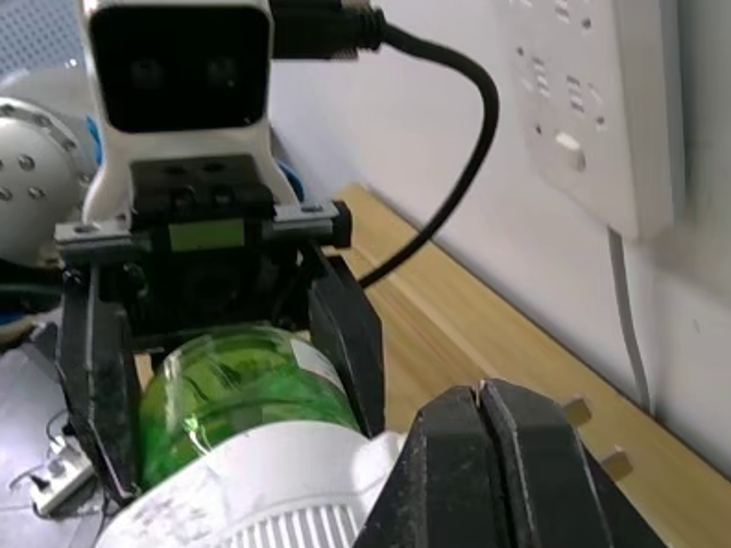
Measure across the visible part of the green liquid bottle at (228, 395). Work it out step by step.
Real size ≈ 4.2 cm
Endpoints: (140, 422), (331, 366)
Size in pixels = √((331 − 140)² + (422 − 366)²) = 199 px
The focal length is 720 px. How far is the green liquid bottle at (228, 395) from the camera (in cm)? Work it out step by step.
Depth = focal length × real size / size in pixels = 720 × 4.2 / 199 = 15.2 cm
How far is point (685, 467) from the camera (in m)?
0.44
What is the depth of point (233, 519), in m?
0.10
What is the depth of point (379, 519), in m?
0.07
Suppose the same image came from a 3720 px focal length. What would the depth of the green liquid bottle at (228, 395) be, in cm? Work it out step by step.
Depth = focal length × real size / size in pixels = 3720 × 4.2 / 199 = 78.5 cm
